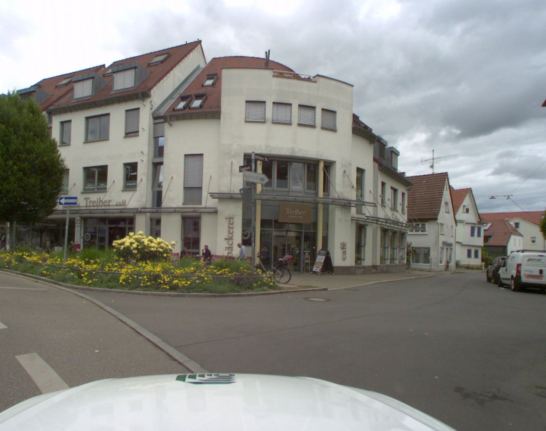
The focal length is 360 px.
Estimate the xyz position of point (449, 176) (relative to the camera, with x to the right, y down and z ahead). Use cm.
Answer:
(1713, -373, 4116)

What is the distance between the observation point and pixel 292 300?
380 inches

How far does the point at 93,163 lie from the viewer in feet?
69.5

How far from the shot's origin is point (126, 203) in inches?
801

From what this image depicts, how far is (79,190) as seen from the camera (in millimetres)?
21339

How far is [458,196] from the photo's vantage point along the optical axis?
5147cm

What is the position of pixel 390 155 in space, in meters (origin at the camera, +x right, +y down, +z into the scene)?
(8.66, -4.45, 30.63)

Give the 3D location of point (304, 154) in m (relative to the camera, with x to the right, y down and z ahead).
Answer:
(1.48, -3.20, 20.42)

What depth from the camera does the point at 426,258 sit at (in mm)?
40642

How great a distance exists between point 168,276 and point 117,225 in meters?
12.4

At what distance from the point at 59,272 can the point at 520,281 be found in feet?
59.4

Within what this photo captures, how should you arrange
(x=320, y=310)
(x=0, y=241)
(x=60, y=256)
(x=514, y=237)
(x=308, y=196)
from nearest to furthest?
1. (x=320, y=310)
2. (x=60, y=256)
3. (x=308, y=196)
4. (x=0, y=241)
5. (x=514, y=237)

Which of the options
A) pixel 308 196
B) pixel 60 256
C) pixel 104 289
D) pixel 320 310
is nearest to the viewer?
pixel 320 310

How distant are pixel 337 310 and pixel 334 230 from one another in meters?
13.1

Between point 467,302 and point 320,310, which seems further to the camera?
point 467,302

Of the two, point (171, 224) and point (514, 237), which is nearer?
point (171, 224)

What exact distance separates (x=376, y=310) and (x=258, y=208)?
1145 centimetres

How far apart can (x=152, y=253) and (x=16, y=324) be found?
6884 mm

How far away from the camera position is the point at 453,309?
391 inches

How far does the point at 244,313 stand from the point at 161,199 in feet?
48.2

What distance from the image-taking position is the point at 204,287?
32.2 ft

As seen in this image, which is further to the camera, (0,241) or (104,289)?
(0,241)

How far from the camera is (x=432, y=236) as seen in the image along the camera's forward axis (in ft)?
124
